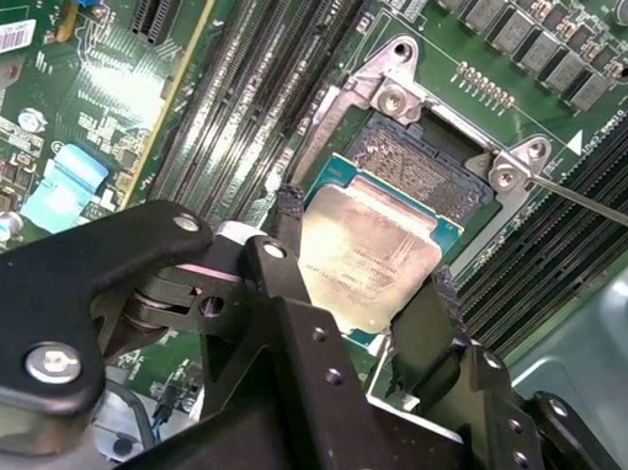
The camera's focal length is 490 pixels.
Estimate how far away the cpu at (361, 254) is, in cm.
15.0
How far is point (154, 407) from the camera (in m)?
0.233
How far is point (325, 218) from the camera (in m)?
0.138
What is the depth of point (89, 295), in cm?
7.4
